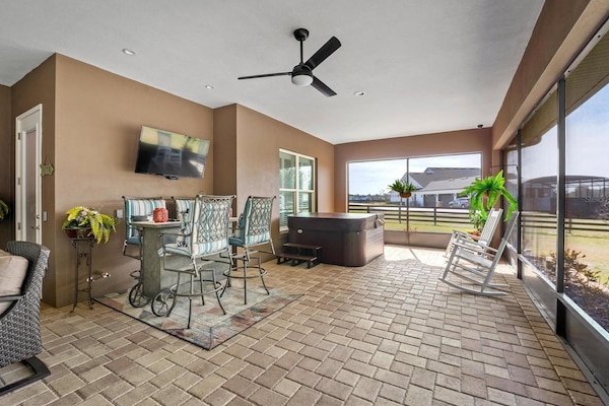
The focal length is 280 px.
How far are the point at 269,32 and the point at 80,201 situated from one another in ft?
9.52

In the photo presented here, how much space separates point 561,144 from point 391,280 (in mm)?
2541

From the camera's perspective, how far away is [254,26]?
8.60ft

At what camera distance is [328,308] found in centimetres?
316

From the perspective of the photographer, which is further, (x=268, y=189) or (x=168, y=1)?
(x=268, y=189)

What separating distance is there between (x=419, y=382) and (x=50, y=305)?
390 cm

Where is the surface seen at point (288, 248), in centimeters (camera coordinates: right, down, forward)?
(-31, 88, 554)

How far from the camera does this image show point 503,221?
20.1 ft

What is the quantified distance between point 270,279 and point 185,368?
2.21 metres

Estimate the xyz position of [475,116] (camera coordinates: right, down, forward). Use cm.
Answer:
(335, -171, 561)

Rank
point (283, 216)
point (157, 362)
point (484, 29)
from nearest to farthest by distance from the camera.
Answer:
point (157, 362), point (484, 29), point (283, 216)

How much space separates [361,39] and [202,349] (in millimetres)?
3236

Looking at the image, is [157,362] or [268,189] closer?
[157,362]

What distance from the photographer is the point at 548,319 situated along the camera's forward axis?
2.85m

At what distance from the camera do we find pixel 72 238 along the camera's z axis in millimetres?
2943

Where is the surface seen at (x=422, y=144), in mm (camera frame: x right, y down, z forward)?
(2981, -1480, 7203)

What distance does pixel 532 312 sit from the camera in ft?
10.2

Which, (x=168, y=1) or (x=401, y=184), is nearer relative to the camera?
(x=168, y=1)

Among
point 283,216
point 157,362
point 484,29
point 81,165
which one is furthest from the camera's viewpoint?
point 283,216

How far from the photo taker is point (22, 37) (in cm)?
272

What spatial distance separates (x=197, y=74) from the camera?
367cm

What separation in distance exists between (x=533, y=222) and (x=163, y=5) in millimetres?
4726

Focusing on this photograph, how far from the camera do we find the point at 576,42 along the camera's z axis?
6.47 feet
